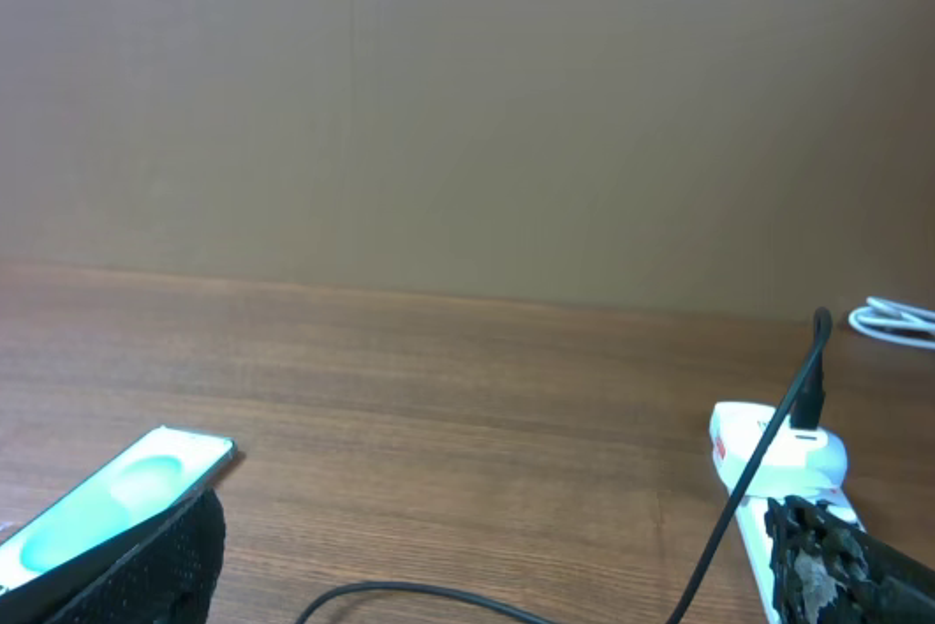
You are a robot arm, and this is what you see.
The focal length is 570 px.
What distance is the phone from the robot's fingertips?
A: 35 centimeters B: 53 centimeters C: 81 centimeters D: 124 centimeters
A
